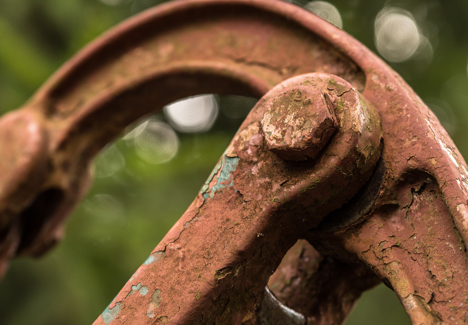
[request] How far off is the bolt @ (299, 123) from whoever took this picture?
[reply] 139 mm.
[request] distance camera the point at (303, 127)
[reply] 138 mm.
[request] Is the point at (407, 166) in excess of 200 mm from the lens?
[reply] No.
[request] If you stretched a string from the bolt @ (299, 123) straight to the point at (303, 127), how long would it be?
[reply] 2 mm.
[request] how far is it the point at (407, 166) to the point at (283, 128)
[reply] 38 mm.
